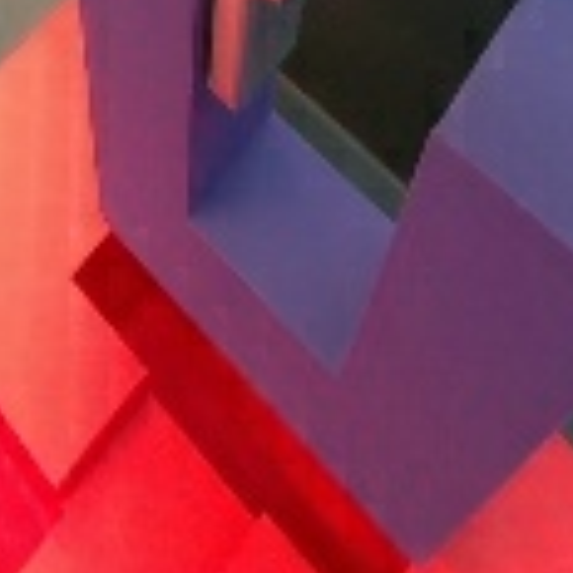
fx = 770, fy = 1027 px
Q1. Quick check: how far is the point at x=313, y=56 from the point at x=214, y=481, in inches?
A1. 5.8

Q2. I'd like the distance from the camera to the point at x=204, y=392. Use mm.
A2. 236

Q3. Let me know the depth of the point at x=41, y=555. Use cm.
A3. 19.8

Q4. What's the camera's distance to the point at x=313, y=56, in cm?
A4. 30.7

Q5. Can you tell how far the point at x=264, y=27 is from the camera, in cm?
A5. 13.2

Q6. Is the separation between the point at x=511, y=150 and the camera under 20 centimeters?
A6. Yes

